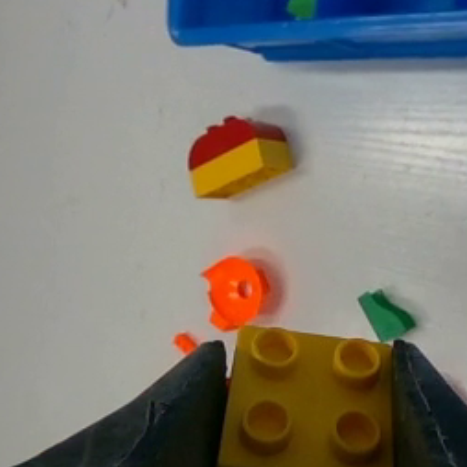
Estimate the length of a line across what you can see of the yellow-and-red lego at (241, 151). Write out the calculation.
Physical size ≈ 6.9 cm
Opposite edges: (190, 172), (284, 135)
Apparent size = √((284 - 190)² + (172 - 135)²) = 101 px
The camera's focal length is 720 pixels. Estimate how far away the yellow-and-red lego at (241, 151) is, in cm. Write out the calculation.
Depth = focal length · physical size / apparent size = 720 · 6.9 / 101 = 49.2 cm
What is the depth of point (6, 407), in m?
0.70
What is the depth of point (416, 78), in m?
0.43
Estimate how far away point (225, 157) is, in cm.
47.4
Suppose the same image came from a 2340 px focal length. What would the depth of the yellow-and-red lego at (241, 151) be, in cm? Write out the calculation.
Depth = focal length · physical size / apparent size = 2340 · 6.9 / 101 = 159.9 cm
